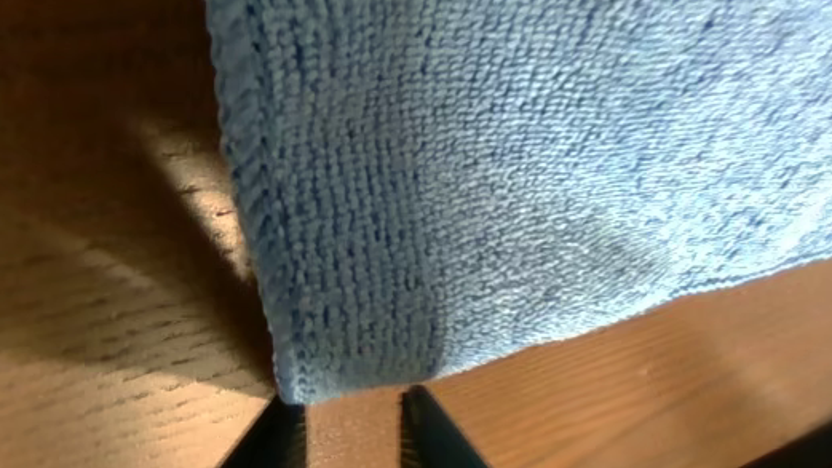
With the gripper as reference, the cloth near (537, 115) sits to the right.
